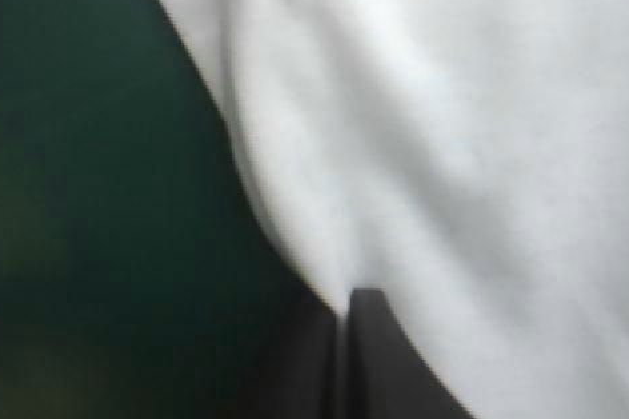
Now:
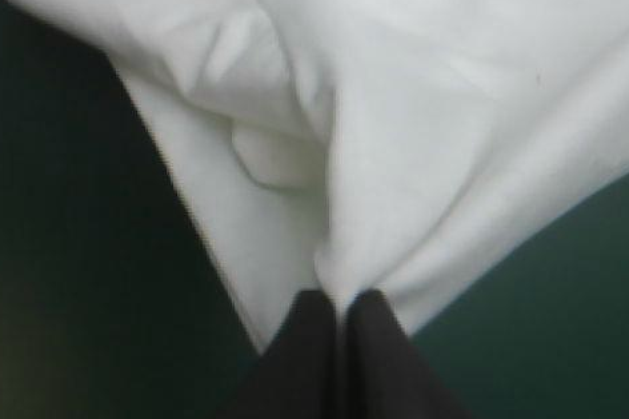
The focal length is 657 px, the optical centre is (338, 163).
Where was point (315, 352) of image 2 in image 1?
on the gripper
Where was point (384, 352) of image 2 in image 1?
on the gripper
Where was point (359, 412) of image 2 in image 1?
on the gripper
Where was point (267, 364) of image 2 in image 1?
on the gripper
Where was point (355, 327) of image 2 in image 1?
on the gripper
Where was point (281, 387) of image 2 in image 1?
on the gripper
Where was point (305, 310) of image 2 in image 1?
on the gripper
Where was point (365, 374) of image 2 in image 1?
on the gripper
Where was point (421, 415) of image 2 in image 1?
on the gripper
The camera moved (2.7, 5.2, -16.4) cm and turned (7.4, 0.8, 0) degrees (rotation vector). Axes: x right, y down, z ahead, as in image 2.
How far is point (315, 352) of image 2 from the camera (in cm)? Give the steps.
Match in image 1: it moves with the camera, so can't triangulate
Depth ≈ 9.2 cm
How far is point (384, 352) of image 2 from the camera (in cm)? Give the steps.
Match in image 1: it moves with the camera, so can't triangulate
Depth ≈ 9.2 cm
